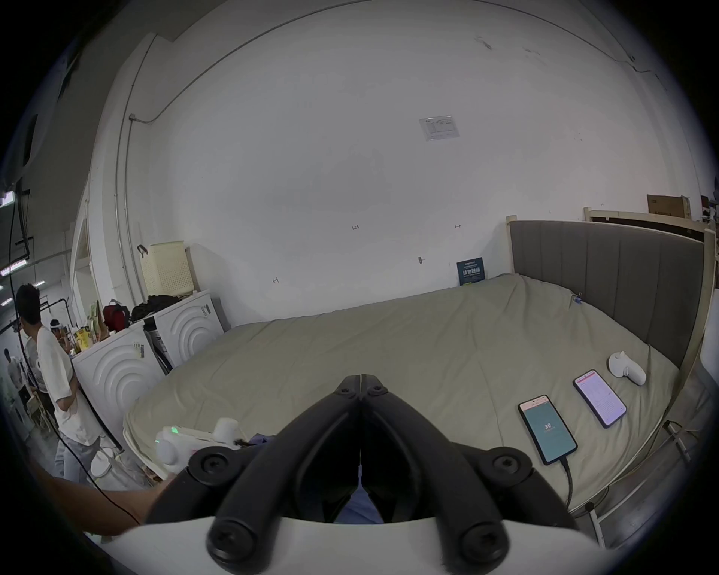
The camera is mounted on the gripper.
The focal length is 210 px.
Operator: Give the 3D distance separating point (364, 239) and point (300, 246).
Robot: Around 1.4 feet, point to point.
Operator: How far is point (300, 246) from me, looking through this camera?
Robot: Roughly 4.4 feet from the viewpoint.
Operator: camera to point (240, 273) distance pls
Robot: Depth: 4.8 feet.
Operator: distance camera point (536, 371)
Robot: Close to 1.2 feet.
